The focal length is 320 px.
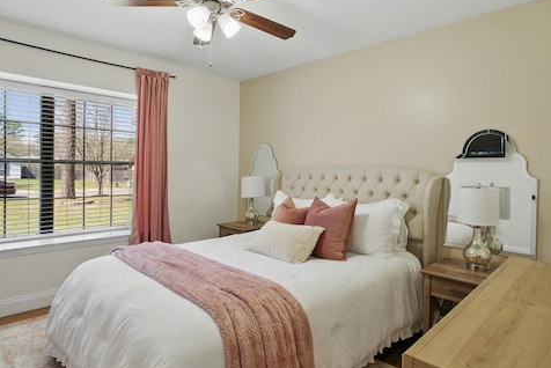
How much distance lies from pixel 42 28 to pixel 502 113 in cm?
398

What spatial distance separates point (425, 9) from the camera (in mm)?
2289

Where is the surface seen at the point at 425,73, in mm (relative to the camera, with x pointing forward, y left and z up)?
(2662, -1307, 964)

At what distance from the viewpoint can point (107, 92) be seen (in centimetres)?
350

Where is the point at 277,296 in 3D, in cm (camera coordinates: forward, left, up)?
(166, -1, -57)

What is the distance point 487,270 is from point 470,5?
191 centimetres

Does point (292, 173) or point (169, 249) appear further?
point (292, 173)

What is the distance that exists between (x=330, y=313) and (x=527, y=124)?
6.26 ft

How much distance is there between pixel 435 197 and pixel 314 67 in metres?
1.98

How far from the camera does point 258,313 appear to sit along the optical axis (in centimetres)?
153

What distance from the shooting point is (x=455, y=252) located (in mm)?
2549

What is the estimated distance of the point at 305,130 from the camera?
374 cm

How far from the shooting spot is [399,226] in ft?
8.35

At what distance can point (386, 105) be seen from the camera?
2.95 meters

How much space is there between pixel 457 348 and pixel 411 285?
1591mm

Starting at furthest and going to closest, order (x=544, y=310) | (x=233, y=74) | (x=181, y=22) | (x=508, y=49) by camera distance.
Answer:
(x=233, y=74), (x=181, y=22), (x=508, y=49), (x=544, y=310)

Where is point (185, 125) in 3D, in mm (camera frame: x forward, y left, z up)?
(4031, 1102, 737)

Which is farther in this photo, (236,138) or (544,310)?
(236,138)

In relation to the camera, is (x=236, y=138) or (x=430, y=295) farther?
(x=236, y=138)

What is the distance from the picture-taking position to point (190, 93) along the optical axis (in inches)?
159

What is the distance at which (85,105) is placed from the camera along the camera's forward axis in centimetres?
354

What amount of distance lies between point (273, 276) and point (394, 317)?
2.90 feet

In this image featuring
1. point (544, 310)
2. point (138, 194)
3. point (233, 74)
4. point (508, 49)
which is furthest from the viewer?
point (233, 74)
